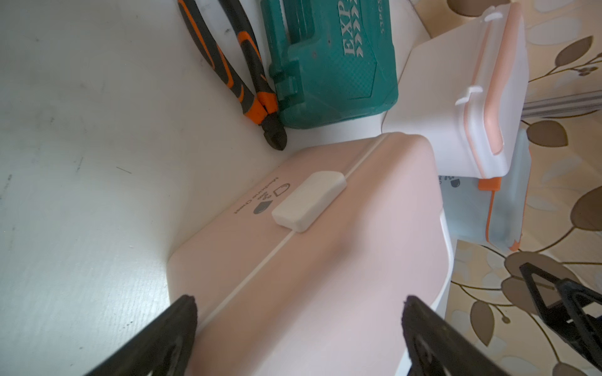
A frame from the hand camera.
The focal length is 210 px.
(1) Depth of the white latch @ 309,201 from the viewer?
Solution: 0.122m
(2) Distance from camera: which is greater, the point at 83,124 or the point at 213,13?
Solution: The point at 213,13
(3) Measure how much further back the point at 537,357 is relative to the point at 52,215.
Solution: 0.382m
(4) Given the point at 144,218 and the point at 229,106, return the one farther from the camera.
Solution: The point at 229,106
